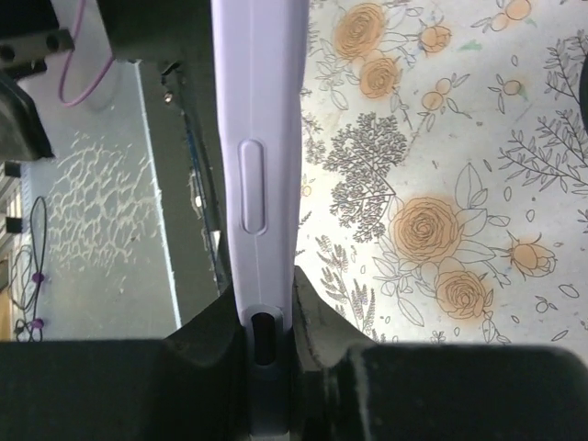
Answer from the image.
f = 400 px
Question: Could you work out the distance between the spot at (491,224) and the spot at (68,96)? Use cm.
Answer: About 60 cm.

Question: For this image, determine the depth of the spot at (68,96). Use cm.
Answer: About 58 cm.

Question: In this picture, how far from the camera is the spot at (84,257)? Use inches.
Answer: About 19 in.

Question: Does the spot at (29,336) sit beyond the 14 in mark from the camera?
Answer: Yes.

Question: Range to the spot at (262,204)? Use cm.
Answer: About 7 cm.

